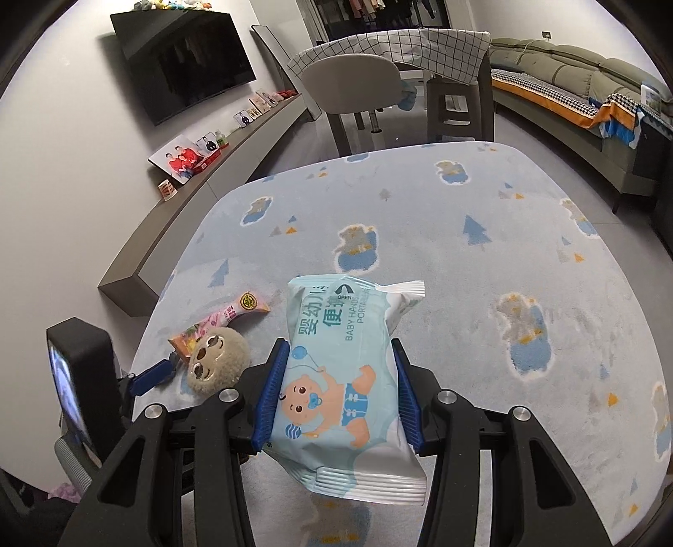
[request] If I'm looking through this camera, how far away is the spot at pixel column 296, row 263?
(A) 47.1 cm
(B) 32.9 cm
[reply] B
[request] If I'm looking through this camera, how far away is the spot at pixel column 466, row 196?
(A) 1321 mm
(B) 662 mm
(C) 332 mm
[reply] C
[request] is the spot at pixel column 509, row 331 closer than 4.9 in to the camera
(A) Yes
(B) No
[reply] B
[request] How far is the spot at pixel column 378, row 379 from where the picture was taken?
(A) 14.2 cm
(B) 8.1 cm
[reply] B
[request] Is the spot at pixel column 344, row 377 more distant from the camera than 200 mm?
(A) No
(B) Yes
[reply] A
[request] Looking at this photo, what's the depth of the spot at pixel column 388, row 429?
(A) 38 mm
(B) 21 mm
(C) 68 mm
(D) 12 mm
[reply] C
